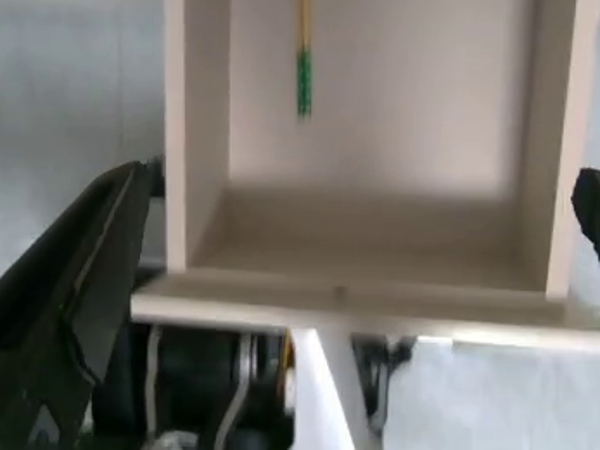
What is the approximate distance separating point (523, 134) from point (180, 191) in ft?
1.166

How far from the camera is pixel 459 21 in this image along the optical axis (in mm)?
565

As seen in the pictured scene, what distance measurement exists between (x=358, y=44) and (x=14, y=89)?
2.512 ft

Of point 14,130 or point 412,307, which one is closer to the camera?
point 412,307

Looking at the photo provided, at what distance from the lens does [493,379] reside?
1020 millimetres

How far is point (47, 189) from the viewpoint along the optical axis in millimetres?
1093

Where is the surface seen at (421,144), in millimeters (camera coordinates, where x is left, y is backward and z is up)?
(-130, -598, 87)

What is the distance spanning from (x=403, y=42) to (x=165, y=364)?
2.024ft

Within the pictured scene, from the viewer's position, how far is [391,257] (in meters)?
0.585

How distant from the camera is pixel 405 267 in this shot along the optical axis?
1.805ft

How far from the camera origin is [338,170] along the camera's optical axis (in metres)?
0.617

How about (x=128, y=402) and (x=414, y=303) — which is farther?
(x=128, y=402)

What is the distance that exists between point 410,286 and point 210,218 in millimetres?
219

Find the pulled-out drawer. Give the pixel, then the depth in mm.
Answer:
(360,258), 578 mm

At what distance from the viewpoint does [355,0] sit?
0.576 m

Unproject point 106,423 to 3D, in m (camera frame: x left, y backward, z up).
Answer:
(0.296, -0.885, -0.303)

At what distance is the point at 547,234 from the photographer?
48.0 centimetres

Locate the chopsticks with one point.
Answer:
(305, 42)
